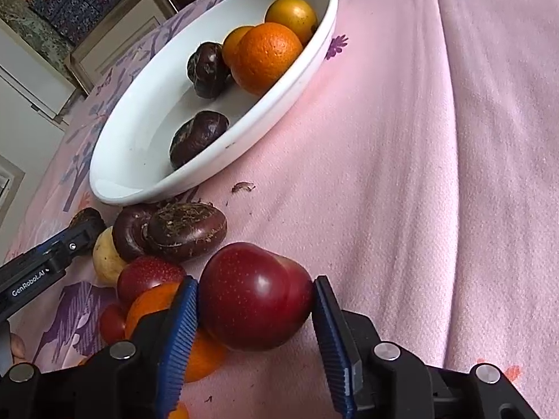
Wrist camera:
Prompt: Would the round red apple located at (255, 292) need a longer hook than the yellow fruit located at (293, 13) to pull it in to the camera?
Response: no

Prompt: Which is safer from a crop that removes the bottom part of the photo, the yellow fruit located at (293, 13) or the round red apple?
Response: the yellow fruit

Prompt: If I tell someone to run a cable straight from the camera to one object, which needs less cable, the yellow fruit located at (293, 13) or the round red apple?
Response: the round red apple

